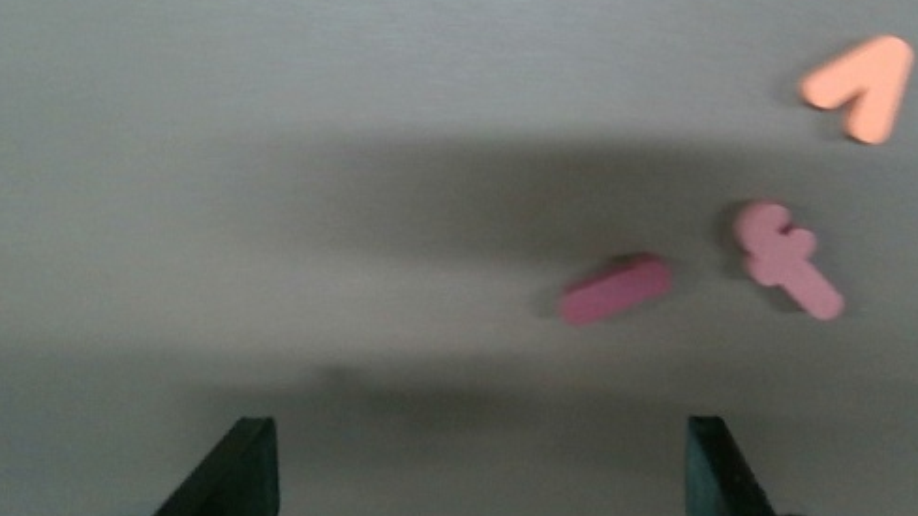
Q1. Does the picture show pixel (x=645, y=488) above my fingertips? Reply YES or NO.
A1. NO.

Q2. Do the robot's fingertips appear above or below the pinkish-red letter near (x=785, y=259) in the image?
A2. Below.

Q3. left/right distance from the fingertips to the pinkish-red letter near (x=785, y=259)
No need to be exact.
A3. Right 3 in.

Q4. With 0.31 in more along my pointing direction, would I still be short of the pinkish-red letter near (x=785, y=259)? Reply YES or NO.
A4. YES.

